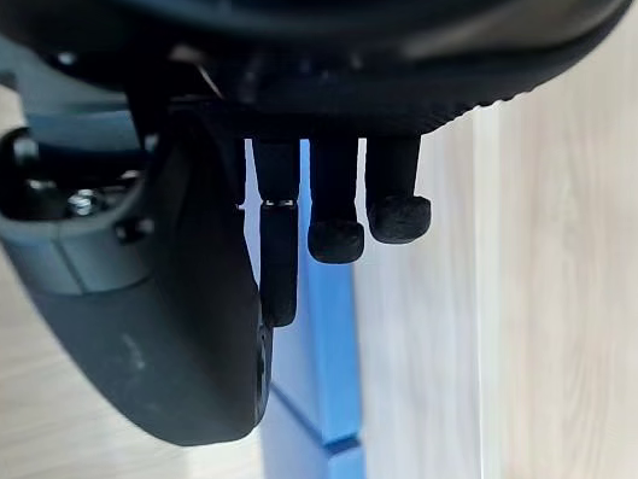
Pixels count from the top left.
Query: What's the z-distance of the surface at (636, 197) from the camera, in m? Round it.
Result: 0.41 m.
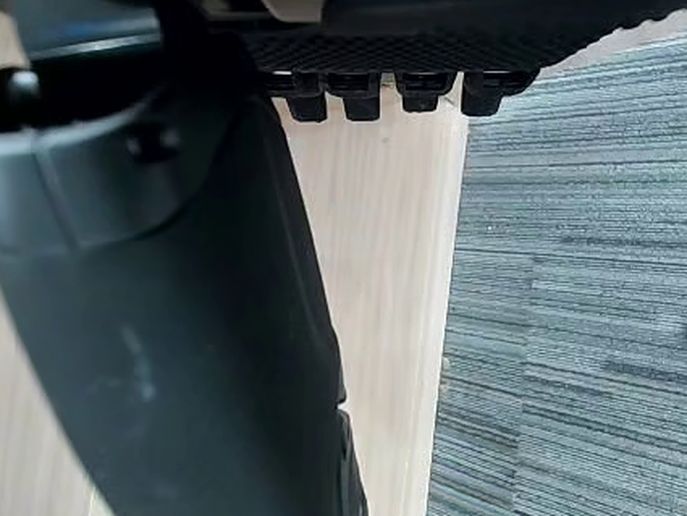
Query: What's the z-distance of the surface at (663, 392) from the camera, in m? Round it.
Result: 0.51 m.
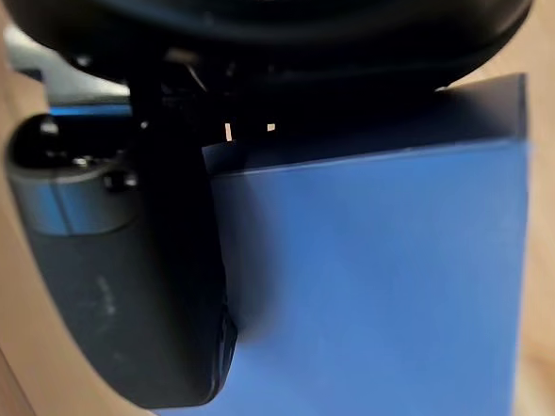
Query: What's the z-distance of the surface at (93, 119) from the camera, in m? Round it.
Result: 0.05 m.
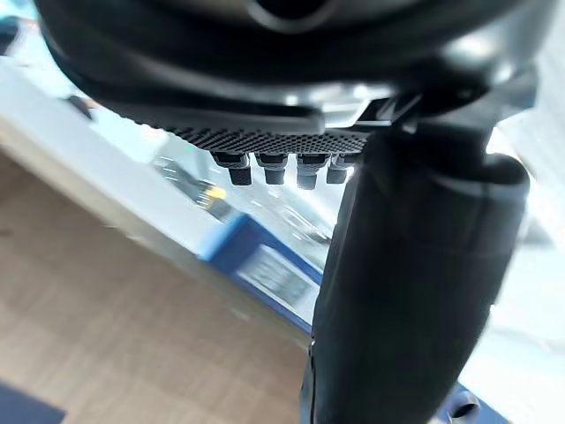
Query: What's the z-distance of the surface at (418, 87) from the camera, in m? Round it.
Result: 0.04 m.
